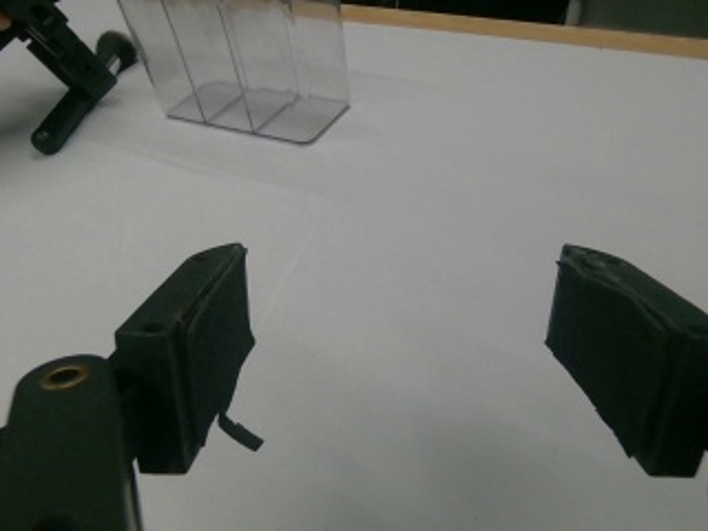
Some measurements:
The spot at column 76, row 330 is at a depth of 213 millimeters.
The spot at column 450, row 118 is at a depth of 308 millimeters.
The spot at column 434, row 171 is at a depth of 270 millimeters.
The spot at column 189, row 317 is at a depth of 73 millimeters.
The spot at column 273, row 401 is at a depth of 180 millimeters.
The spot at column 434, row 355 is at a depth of 187 millimeters.
